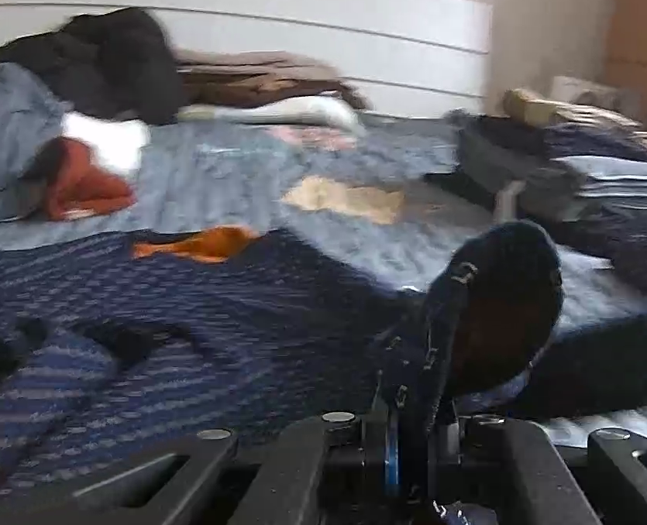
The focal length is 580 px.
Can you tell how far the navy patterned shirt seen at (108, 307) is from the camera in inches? About 17.8 inches
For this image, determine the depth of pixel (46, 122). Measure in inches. About 25.8 inches
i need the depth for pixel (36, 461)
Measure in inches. About 10.8 inches
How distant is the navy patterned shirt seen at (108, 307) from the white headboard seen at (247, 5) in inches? About 58.3 inches
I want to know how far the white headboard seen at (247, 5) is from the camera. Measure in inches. About 66.0 inches
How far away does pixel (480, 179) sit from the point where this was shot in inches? About 38.0 inches
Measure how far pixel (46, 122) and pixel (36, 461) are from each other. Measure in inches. About 20.0 inches
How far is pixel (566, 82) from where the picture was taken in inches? About 68.6 inches
